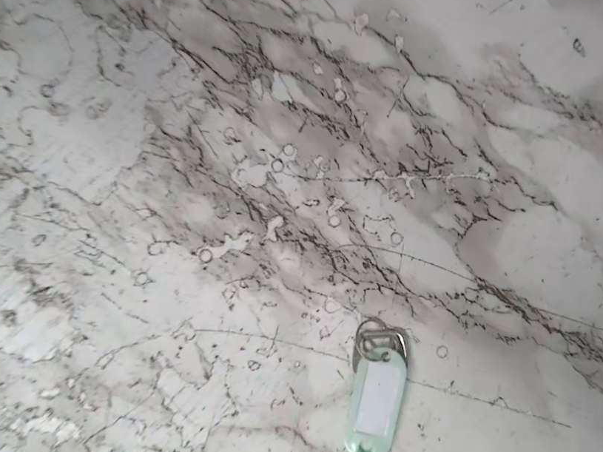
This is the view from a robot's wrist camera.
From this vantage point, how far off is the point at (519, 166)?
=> 22 centimeters
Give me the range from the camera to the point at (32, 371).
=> 22 centimeters
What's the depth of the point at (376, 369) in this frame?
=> 21 centimeters
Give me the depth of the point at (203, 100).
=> 23 centimeters
